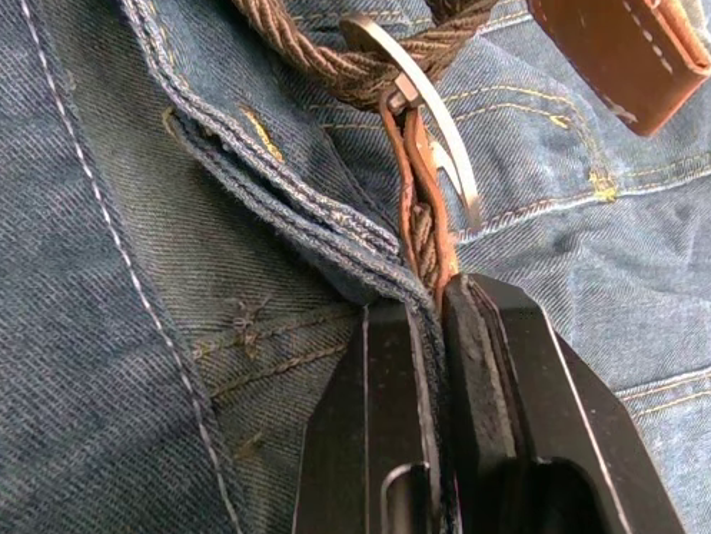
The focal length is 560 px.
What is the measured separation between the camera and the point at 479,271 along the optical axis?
0.408ft

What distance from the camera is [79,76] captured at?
109 millimetres

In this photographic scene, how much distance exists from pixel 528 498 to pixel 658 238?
12.1cm

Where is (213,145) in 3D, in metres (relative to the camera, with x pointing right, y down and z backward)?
(-0.023, -0.020, -0.093)

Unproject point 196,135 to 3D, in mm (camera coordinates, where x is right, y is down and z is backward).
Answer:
(-26, -21, -94)

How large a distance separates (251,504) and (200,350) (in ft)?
0.086

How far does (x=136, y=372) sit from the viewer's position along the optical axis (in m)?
0.089

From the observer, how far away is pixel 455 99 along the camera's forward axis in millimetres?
141

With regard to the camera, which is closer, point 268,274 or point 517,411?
point 517,411

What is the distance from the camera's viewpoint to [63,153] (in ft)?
0.332

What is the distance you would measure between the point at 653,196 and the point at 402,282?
0.379ft

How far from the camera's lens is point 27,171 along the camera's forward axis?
0.098 metres

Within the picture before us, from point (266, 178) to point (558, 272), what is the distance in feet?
0.247

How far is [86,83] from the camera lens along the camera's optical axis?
109 mm

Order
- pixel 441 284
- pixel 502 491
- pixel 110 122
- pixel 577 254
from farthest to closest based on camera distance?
pixel 577 254, pixel 110 122, pixel 441 284, pixel 502 491

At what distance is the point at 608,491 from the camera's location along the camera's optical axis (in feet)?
0.178

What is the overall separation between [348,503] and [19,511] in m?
0.050

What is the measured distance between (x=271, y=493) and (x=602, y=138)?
0.134 metres

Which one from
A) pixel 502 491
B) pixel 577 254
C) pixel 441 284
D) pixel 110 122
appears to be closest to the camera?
pixel 502 491

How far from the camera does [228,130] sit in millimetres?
92

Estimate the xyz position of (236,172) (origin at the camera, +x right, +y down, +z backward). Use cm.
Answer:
(-1.9, -1.5, -9.1)

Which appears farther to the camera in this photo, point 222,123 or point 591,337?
point 591,337

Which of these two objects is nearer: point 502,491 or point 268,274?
point 502,491
